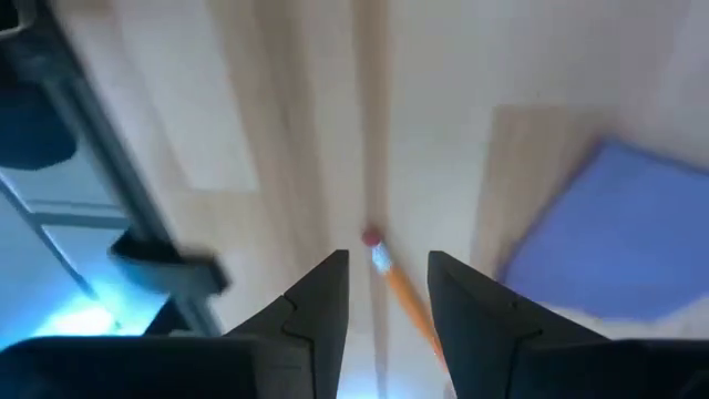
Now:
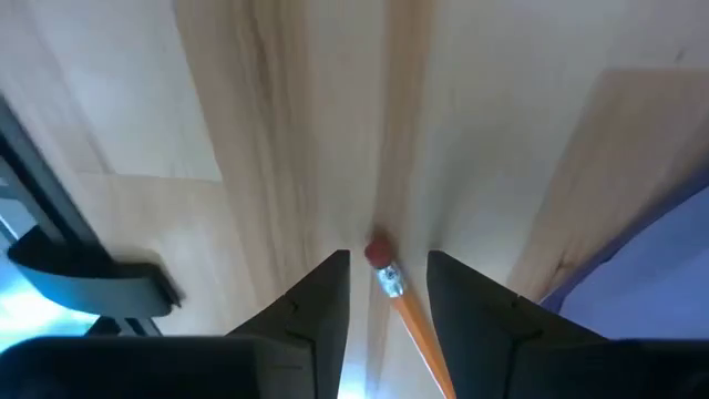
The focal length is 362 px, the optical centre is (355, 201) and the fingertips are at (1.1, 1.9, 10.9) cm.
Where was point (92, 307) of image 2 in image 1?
[163, 293]
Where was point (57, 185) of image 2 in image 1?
[145, 198]
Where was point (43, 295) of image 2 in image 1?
[128, 284]
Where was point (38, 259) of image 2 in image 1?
[127, 256]
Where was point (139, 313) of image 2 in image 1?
[197, 296]
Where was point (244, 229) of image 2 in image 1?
[275, 226]
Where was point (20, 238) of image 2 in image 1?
[118, 240]
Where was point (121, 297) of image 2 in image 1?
[185, 283]
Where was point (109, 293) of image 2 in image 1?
[177, 280]
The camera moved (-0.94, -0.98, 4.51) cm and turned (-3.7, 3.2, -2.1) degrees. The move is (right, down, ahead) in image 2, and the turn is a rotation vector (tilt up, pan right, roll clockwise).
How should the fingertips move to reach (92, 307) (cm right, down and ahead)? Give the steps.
In image 1: (163, 293)
Lens distortion: small
Corrected for the turn = (163, 293) rotated by (3.7, -3.2, 2.1) degrees = (136, 263)
Disparity in x = 136 - 92 = 44 px
Pixels from centre = 136 - 355 = -219 px
Depth = (focal length · move right - pixels from centre · move ahead) / disparity = (362 · (-0.94) - (-219) · 4.51) / 44 = (-340.28 - (-987.69)) / 44 = 647.41 / 44 = 14.7 cm
Right of the camera ≈ -10.8 cm
Down from the camera ≈ 4.4 cm
From the fingertips = (right, down, depth) - fingertips = (-10.8, 4.4, 14.7) - (1.1, 1.9, 10.9) = (-11.9, 2.5, 3.8) cm
Between the fingers? no
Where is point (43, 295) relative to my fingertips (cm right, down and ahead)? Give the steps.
In image 1: (128, 284)
Lens distortion: small
Corrected for the turn = (128, 284) rotated by (3.7, -3.2, 2.1) degrees = (99, 253)
Disparity in x = 99 - 43 = 56 px
Pixels from centre = 99 - 355 = -256 px
Depth = (focal length · move right - pixels from centre · move ahead) / disparity = (362 · (-0.94) - (-256) · 4.51) / 56 = (-340.28 - (-1154.56)) / 56 = 814.28 / 56 = 14.5 cm
Right of the camera ≈ -12.7 cm
Down from the camera ≈ 3.8 cm
From the fingertips = (right, down, depth) - fingertips = (-12.7, 3.8, 14.5) - (1.1, 1.9, 10.9) = (-13.8, 1.9, 3.6) cm
Between the fingers? no
